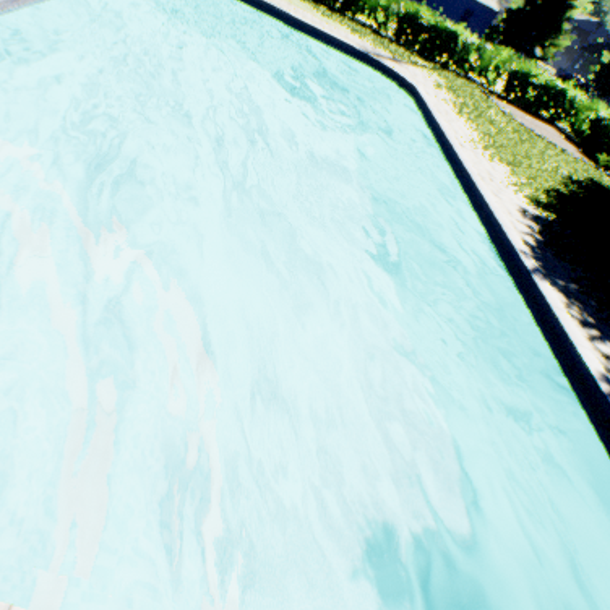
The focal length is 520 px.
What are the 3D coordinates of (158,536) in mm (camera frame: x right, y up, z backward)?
(-1363, -2085, -4839)

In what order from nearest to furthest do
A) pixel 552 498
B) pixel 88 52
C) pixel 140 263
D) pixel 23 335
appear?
pixel 23 335 < pixel 552 498 < pixel 140 263 < pixel 88 52

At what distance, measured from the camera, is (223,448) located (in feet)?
20.4

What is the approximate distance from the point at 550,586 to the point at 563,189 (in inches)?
478

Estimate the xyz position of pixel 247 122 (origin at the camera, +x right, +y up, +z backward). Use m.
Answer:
(-1.90, 5.94, -16.19)

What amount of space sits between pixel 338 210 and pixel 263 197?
2.50 meters

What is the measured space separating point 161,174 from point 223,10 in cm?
1084

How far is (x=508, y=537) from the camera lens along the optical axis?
7.58 metres

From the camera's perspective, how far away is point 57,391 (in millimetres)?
4748

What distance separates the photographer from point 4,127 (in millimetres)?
9083

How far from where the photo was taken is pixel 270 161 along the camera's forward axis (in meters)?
14.4

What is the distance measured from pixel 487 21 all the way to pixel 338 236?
51904mm

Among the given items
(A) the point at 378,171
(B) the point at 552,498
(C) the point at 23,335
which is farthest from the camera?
(A) the point at 378,171

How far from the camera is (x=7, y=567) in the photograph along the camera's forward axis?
12.0ft

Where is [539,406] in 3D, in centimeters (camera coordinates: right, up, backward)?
(331, -140, -804)

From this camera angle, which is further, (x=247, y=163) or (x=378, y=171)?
(x=378, y=171)

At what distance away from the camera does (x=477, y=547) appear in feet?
23.5

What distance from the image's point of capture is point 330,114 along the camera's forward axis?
20.4 metres

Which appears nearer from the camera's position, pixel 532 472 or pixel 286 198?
pixel 532 472

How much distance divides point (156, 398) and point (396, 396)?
4.28 metres

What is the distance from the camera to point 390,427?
26.5 ft

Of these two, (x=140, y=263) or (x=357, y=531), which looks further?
(x=140, y=263)

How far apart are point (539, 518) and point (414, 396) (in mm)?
2375
